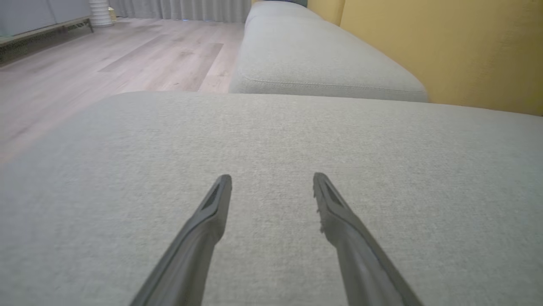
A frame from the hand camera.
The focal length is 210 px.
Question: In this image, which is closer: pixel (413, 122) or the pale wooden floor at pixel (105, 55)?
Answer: pixel (413, 122)

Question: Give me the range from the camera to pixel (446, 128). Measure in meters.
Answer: 0.292 m

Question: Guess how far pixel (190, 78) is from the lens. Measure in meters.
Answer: 1.352 m

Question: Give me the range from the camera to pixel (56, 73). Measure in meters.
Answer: 1.292 m

